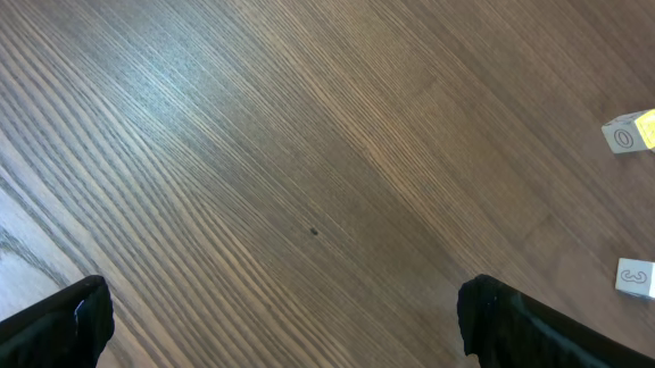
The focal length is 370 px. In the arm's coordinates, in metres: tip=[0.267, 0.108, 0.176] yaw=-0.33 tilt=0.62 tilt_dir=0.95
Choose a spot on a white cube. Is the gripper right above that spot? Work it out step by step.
White cube: at (633, 283)
Going straight down, the gripper lands at: (240, 241)
Offset right in the picture ≈ 0.355 m
Offset up in the picture ≈ -0.039 m
Picture right, in the arm's axes = (cos(yaw), sin(yaw)) = (cos(-0.33), sin(-0.33)) = (0.946, -0.324)
Picture up, in the arm's axes = (-sin(yaw), cos(yaw)) = (0.324, 0.946)
Move = offset right × picture right + offset up × picture up = 0.355 × (0.946, -0.324) + (-0.039) × (0.324, 0.946) = (0.323, -0.152) m
New position = tip + move = (0.267, 0.108) + (0.323, -0.152) = (0.590, -0.044) m
Length of the move = √(0.323² + (-0.152)²) = 0.357 m
Lined up (within 0.02 m)? 0.357 ≥ 0.02, so no
